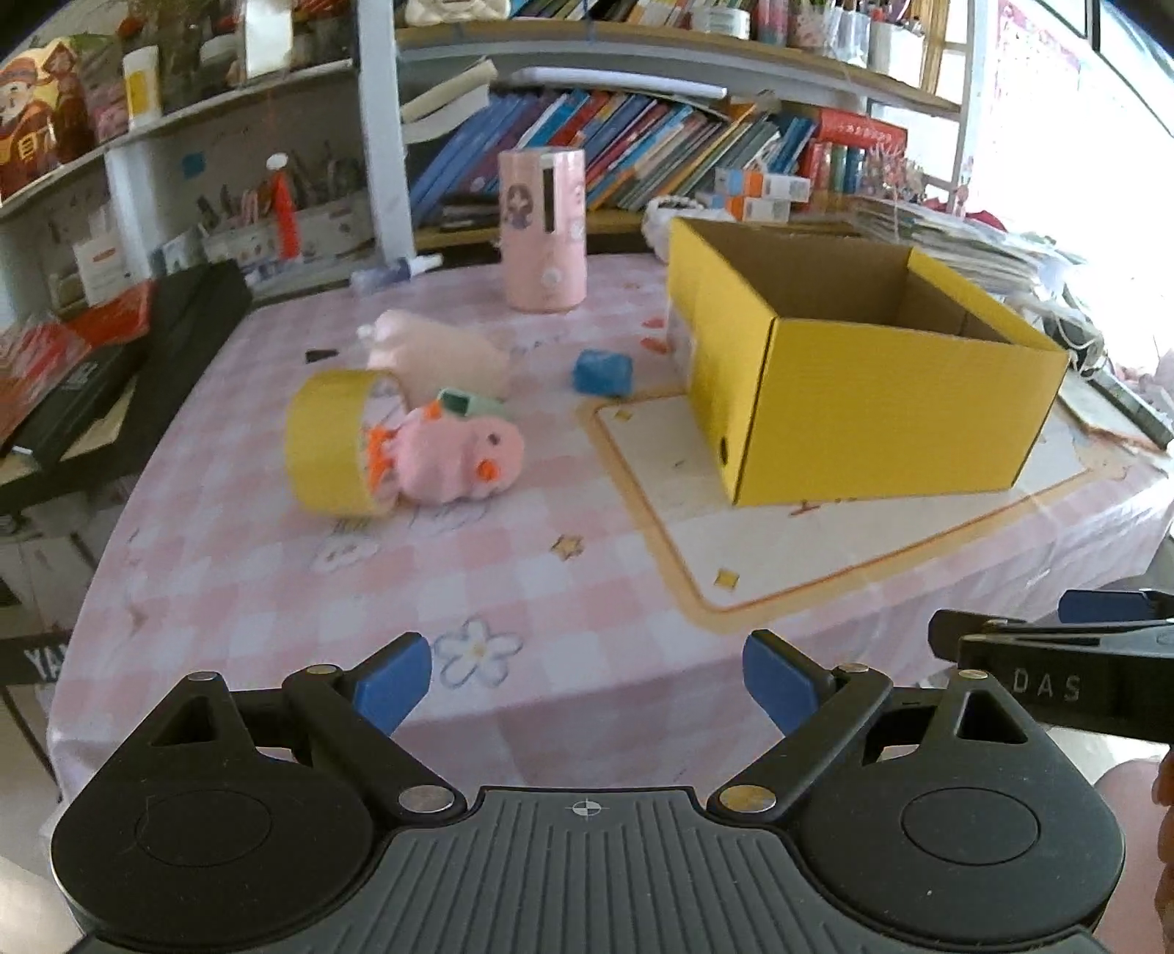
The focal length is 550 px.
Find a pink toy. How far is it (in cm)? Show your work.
Pixel: (442, 459)
Endpoints: (431, 505), (455, 416)
Span in pixels = √((455 − 431)² + (505 − 416)²) = 92 px
True span ≈ 5.1 cm
Distance = focal length × true span / span in pixels = 550 × 5.1 / 92 = 30.5 cm
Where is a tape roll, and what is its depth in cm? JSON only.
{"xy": [332, 415], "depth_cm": 24.7}
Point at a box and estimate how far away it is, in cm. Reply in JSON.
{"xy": [894, 379], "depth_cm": 25.5}
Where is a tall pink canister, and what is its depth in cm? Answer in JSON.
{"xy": [544, 213], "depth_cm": 44.8}
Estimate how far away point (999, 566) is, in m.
0.28
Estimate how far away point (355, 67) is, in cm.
43.9
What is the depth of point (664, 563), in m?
0.28
